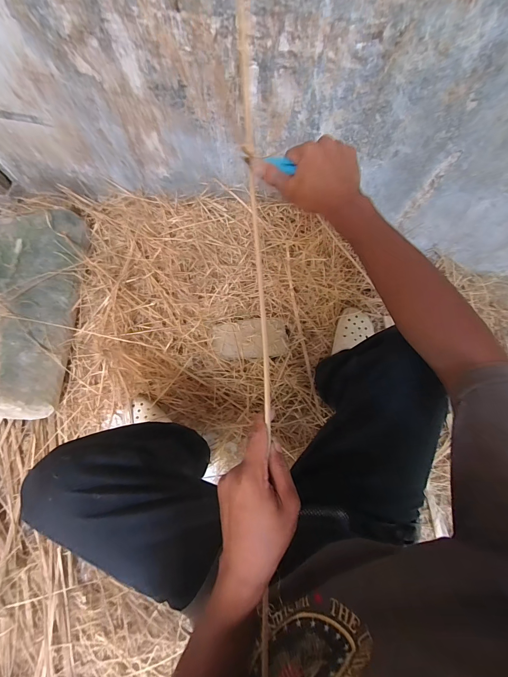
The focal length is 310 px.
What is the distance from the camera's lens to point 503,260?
89.9cm

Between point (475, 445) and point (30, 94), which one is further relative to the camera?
point (30, 94)

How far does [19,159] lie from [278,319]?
913 millimetres

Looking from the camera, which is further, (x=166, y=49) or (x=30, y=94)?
(x=30, y=94)

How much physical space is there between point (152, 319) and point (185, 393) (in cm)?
22.4

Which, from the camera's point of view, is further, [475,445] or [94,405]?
[94,405]

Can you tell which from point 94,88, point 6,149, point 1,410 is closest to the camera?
point 94,88

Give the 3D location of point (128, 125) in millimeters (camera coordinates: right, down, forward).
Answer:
(-301, -509, 731)

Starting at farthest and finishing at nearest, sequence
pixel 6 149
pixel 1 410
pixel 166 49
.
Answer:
pixel 6 149, pixel 1 410, pixel 166 49

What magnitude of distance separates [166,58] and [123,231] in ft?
1.676

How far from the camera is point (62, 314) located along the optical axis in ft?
2.798

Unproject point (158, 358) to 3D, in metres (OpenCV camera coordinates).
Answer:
(-0.257, 0.055, 0.821)

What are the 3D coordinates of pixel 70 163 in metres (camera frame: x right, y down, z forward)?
(-0.544, -0.519, 0.906)

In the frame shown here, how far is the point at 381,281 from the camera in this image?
1.258ft

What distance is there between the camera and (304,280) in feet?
2.788

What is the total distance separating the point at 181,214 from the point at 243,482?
848 mm

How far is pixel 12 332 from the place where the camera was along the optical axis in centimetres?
81.3

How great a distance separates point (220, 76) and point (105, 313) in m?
0.611

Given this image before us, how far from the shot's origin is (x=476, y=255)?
910mm

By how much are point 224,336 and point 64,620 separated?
0.780m

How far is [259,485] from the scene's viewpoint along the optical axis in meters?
0.280

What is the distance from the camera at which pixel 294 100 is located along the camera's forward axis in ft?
1.938

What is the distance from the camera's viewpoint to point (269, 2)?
468 millimetres
